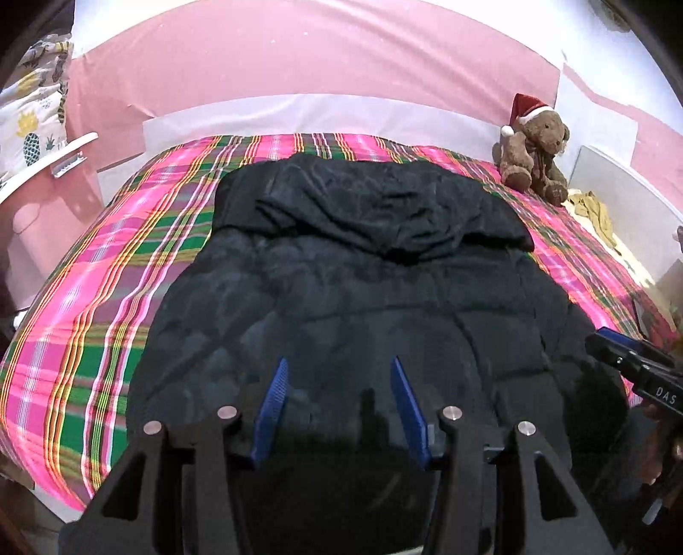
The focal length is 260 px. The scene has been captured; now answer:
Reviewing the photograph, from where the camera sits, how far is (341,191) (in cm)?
29.8

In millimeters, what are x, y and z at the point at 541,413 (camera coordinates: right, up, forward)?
(162, -96, 144)

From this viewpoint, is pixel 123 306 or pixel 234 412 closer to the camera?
pixel 234 412

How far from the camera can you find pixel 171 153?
0.592 metres

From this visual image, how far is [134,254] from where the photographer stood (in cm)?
27.9

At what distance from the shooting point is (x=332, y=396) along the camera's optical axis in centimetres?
15.3

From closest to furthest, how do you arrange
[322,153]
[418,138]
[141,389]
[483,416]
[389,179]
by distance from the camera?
[141,389] < [483,416] < [389,179] < [322,153] < [418,138]

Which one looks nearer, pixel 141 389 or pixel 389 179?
pixel 141 389

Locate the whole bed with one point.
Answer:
(86,273)

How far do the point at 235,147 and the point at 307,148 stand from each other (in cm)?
20.6

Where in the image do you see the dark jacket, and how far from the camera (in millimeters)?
(363,273), 242 millimeters

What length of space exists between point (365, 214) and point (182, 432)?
0.263 metres

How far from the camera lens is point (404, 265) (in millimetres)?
266

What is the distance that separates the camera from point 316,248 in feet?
0.882

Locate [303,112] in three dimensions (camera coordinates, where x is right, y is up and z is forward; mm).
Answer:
(-114, 603, 720)

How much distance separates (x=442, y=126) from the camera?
0.783m

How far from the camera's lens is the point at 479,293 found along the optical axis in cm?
23.9

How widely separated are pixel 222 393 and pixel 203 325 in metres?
0.058

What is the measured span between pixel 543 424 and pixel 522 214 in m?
0.623

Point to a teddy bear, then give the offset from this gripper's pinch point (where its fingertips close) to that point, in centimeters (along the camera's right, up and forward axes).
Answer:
(534, 154), offset (74.5, 55.9, 54.6)
